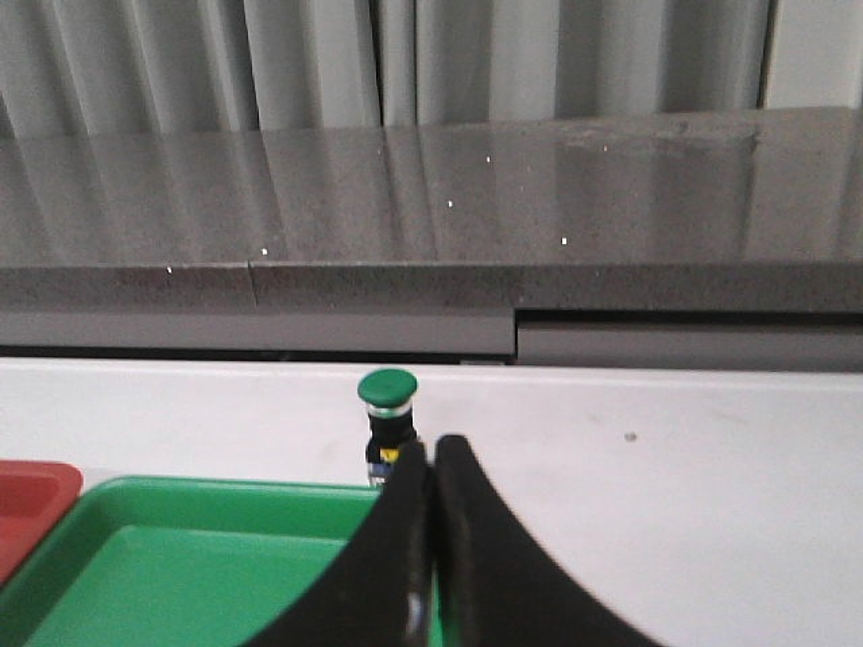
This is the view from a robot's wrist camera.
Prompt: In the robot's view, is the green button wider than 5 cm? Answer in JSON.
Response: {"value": false}

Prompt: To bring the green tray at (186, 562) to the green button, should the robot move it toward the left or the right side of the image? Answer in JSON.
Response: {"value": "right"}

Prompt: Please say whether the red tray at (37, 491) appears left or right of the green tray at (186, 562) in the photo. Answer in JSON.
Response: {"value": "left"}

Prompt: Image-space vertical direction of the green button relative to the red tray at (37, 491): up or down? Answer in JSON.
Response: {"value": "up"}

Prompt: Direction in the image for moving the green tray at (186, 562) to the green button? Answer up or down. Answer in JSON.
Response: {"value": "up"}

